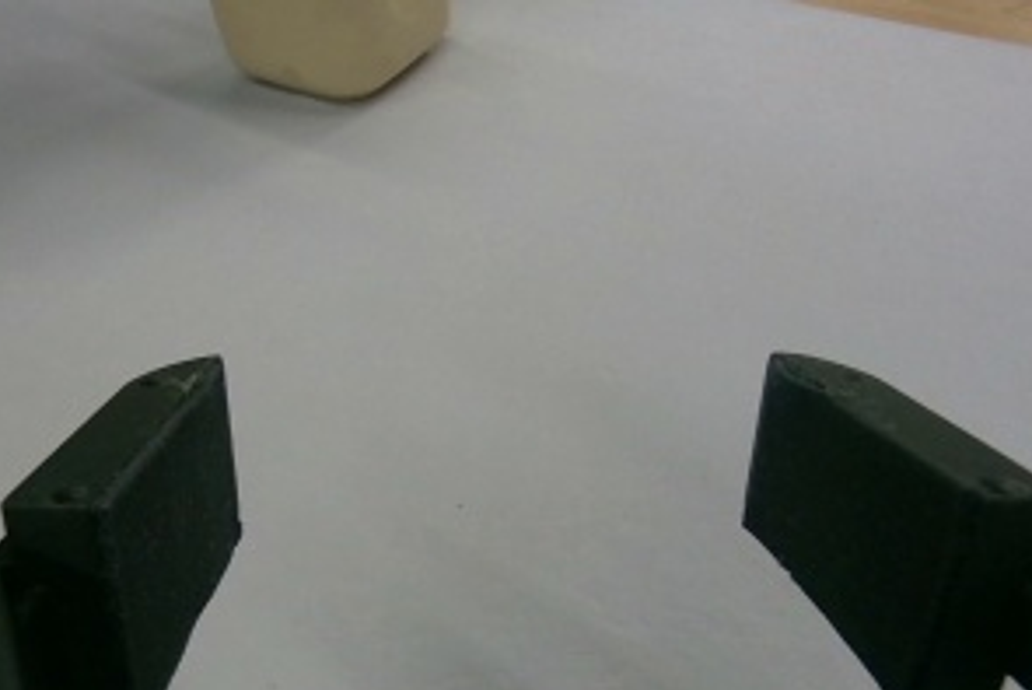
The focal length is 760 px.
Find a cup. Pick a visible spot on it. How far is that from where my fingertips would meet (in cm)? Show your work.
Where the fingertips would meet: pixel (499, 478), depth ≈ 11.2 cm
Cup: pixel (334, 43), depth ≈ 29.2 cm
Forward = object depth - fingertip depth = 29.2 - 11.2 = 18.0 cm
Right of the fingertips ≈ -4.9 cm
Down from the fingertips ≈ -15.4 cm
Distance = sqrt(forward^2 + right^2 + down^2) = sqrt(18.0^2 + (-4.9)^2 + (-15.4)^2) = 24.2 cm
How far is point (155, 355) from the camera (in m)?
0.232
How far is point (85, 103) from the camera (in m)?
0.341
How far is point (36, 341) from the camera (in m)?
0.240
